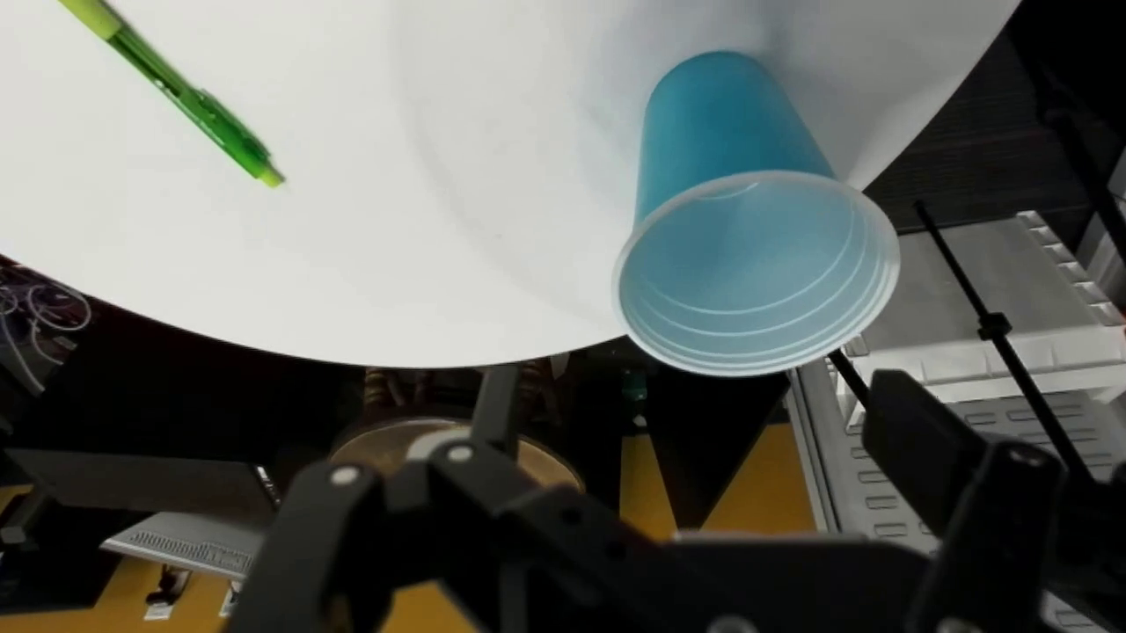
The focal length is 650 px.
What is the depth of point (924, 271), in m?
1.14
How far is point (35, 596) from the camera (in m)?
1.49
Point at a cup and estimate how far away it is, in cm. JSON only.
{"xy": [746, 210], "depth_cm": 27.8}
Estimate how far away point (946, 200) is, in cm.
114.6
